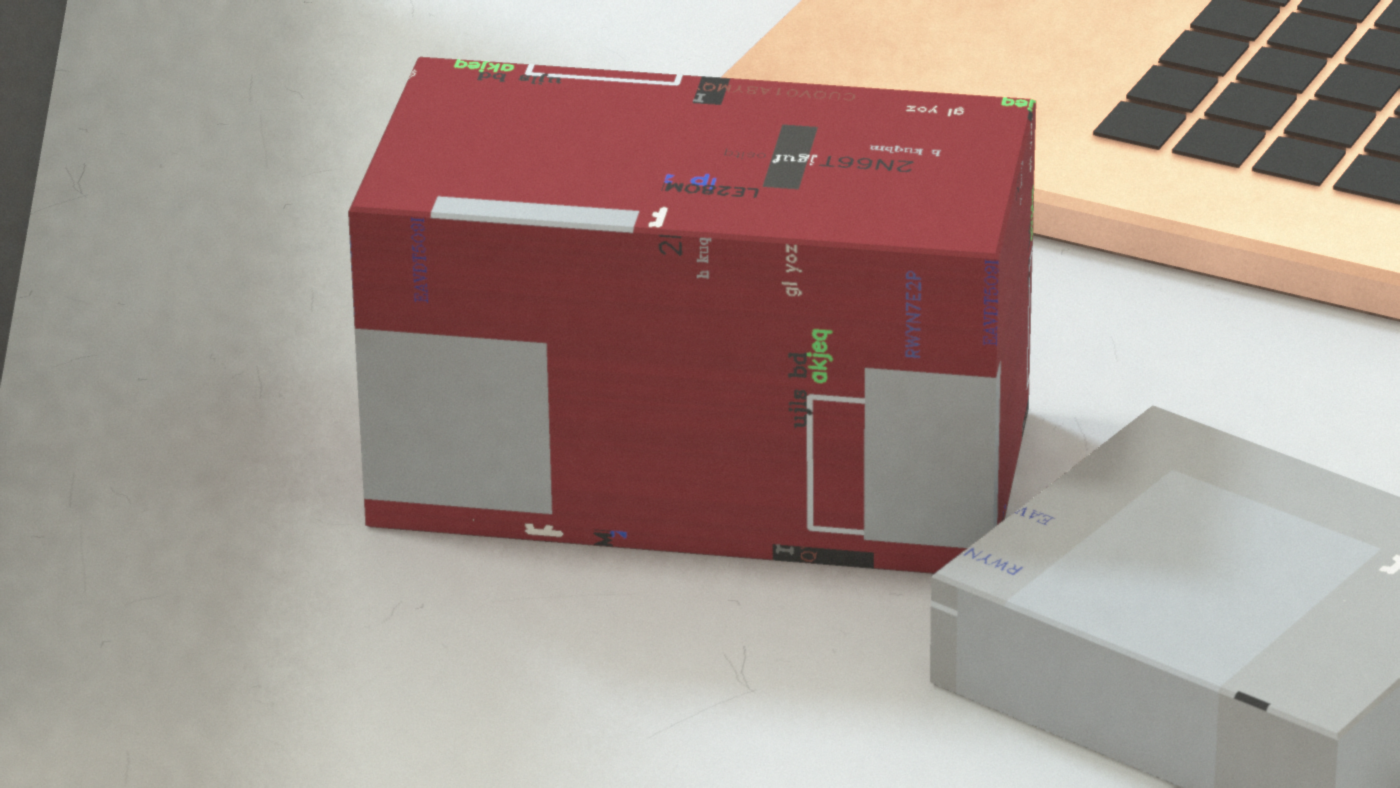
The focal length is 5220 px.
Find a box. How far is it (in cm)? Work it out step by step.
Position in the image: (694, 313)
Endpoints: (352, 292), (1030, 339)
Apparent span = sqrt((1030 - 352)^2 + (339 - 292)^2) = 680 px
Physical span: about 13.9 cm
Distance = focal length * physical span / apparent span = 5220 * 13.9 / 680 = 106.7 cm
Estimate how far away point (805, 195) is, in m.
1.016
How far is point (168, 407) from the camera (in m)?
1.093
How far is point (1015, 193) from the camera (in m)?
1.019
